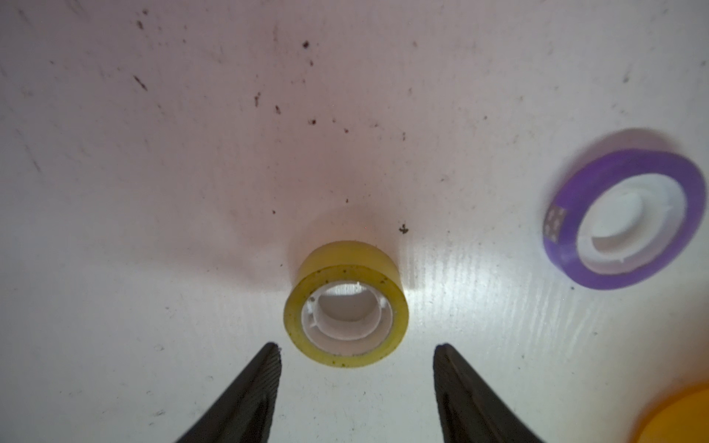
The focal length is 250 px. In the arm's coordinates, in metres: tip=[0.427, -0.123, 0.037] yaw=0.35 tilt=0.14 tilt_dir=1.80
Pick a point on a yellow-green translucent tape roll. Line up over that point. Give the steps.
Yellow-green translucent tape roll: at (345, 312)
Going straight down, the gripper lands at: (354, 336)
Gap right in the picture ≈ -0.004 m
Gap up in the picture ≈ 0.000 m
Picture right, in the arm's axes = (cos(yaw), sin(yaw)) = (cos(0.35), sin(0.35)) = (0.939, 0.343)
Picture up, in the arm's axes = (-sin(yaw), cos(yaw)) = (-0.343, 0.939)
Move = gap right × picture right + gap up × picture up = -0.004 × (0.939, 0.343) + 0.000 × (-0.343, 0.939) = (-0.004, -0.001) m
New position = tip + move = (0.427, -0.123) + (-0.004, -0.001) = (0.423, -0.124) m
Length of the move = √((-0.004)² + (-0.001)²) = 0.004 m
Lined up already (within 0.02 m)? 0.004 < 0.02, so yes
